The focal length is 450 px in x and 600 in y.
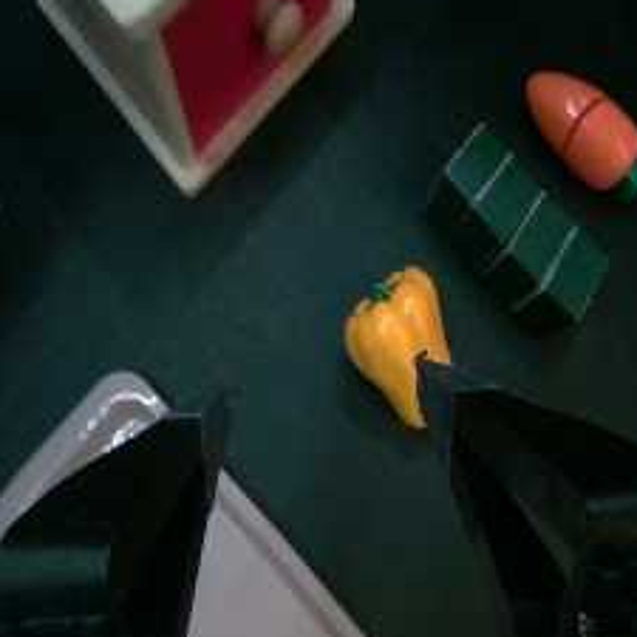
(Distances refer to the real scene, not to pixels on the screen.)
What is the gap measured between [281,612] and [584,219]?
0.246 m

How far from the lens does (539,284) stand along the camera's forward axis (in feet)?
0.754

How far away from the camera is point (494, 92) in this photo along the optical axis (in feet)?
0.954

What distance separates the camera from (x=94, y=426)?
0.228 meters

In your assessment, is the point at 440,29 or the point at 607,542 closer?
the point at 607,542

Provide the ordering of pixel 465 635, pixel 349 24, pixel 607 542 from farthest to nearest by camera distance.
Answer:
pixel 349 24 > pixel 465 635 > pixel 607 542

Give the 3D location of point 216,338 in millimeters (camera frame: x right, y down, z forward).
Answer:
(-58, 8, 251)

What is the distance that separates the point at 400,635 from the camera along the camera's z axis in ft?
0.731

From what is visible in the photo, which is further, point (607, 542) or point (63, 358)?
point (63, 358)

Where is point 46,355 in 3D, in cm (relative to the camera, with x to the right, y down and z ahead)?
(-15.2, 1.5, 24.6)

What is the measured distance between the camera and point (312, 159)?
27.6 cm

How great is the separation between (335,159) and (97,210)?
14.6 centimetres

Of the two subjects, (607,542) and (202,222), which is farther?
(202,222)

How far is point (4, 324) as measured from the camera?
249 mm

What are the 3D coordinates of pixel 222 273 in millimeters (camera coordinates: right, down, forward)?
(-56, -20, 259)

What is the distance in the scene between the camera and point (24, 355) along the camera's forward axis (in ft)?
0.805

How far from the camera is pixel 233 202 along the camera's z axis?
0.881ft

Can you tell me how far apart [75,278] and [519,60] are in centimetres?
30.1

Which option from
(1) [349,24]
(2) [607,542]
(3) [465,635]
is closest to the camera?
(2) [607,542]

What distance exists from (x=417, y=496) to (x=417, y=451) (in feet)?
0.059

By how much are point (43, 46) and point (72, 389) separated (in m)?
0.175

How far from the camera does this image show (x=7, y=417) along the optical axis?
0.781 feet

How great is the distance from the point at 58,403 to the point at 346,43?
24.2cm
